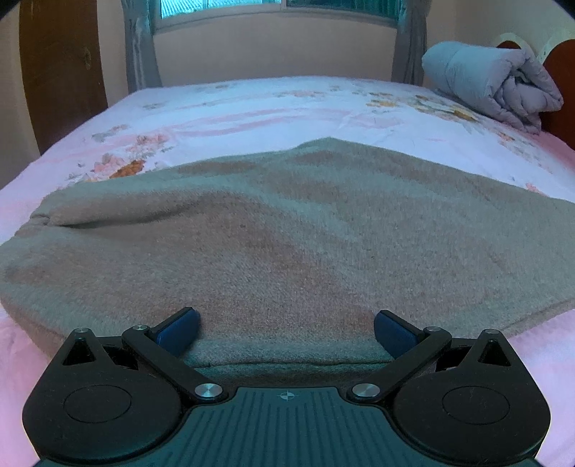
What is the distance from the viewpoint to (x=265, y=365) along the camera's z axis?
0.114m

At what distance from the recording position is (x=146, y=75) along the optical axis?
45.38 inches

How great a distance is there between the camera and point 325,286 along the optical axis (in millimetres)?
147

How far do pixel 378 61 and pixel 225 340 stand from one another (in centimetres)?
184.0

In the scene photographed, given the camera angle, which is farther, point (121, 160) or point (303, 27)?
point (303, 27)

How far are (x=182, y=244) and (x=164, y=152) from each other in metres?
0.251

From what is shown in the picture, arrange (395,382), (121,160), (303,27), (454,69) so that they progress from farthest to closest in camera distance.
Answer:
(303,27), (454,69), (121,160), (395,382)

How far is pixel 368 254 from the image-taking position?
165 mm

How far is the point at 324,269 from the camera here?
0.510 ft

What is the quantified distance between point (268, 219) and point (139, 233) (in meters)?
0.098

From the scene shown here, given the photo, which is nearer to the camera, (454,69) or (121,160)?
(121,160)

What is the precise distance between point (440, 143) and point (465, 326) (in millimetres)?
360

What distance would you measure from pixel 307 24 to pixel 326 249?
1660mm

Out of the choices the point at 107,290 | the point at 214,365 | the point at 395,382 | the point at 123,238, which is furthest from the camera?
the point at 123,238

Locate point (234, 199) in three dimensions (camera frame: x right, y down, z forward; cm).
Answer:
(-4.1, -3.8, 20.6)

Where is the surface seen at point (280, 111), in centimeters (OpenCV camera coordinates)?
(-1.3, -25.8, 46.2)

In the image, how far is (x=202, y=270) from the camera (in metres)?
0.153

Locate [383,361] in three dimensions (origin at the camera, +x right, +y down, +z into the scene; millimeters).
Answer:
(46, 54, 114)

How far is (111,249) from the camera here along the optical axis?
0.168 m

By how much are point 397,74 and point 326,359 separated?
73.03 inches

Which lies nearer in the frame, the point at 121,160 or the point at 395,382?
the point at 395,382

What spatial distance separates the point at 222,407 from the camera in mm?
54

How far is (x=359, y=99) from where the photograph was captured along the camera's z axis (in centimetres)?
58.8
